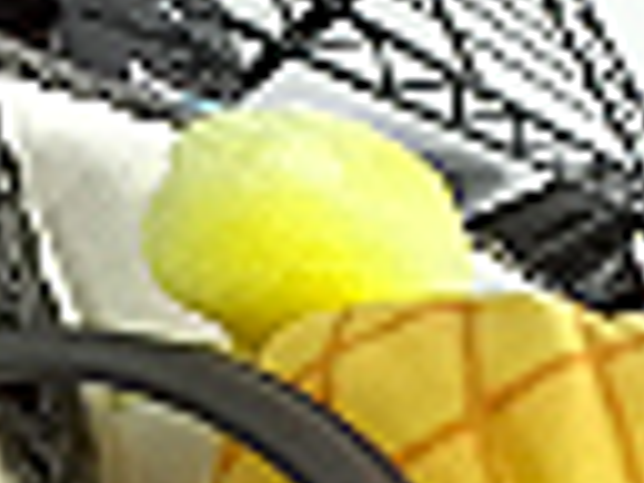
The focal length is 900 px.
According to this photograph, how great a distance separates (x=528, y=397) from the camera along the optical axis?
0.12 metres

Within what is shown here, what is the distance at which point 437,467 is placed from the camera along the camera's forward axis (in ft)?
0.40

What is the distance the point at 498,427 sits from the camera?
0.12 meters

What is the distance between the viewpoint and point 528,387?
122 mm

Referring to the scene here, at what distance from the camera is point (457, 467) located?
12.0cm
